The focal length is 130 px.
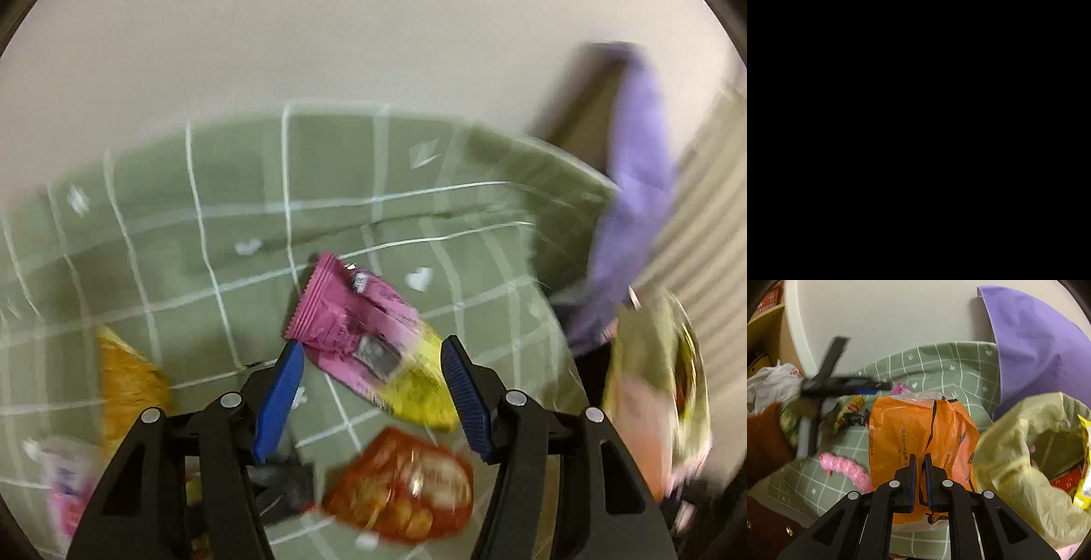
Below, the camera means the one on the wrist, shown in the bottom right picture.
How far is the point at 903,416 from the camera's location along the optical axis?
0.399 ft

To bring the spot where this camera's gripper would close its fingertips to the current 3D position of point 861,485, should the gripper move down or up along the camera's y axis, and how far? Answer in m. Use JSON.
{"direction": "down", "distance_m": 0.058}

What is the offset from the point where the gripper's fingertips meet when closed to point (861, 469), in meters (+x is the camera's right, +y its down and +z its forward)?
(-0.094, 0.035, 0.061)

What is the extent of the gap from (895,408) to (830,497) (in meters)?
0.203

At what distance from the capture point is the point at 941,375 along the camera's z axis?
293 millimetres

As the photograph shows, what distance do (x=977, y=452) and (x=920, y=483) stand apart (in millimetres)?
88

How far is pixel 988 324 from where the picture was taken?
22.4 cm

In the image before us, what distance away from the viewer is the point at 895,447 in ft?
0.394

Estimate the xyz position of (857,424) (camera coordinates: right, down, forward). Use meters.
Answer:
(-0.149, -0.001, 0.297)

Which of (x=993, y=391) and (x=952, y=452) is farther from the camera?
(x=993, y=391)

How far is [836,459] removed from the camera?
20.3 cm

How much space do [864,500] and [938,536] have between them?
133 mm

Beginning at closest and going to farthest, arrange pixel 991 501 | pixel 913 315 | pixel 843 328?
pixel 991 501
pixel 913 315
pixel 843 328

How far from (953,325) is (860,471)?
371mm

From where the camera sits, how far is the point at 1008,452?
98 mm

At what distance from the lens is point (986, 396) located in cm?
28.4

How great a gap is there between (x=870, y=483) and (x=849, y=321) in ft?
1.409

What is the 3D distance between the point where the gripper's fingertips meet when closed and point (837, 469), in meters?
0.172

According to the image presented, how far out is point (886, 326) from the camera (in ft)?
0.908

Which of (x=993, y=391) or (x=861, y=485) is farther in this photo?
(x=993, y=391)

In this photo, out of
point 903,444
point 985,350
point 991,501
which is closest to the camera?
point 991,501

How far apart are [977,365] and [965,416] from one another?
0.676 feet

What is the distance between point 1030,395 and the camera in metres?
0.183

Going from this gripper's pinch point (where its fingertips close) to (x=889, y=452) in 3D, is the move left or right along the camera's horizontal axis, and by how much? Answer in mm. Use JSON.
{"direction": "left", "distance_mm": 29}

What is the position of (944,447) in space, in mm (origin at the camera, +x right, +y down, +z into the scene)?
(21, 19, 111)

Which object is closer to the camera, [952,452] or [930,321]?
[952,452]

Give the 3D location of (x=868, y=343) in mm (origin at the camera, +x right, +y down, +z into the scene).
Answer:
(-151, -243, 317)
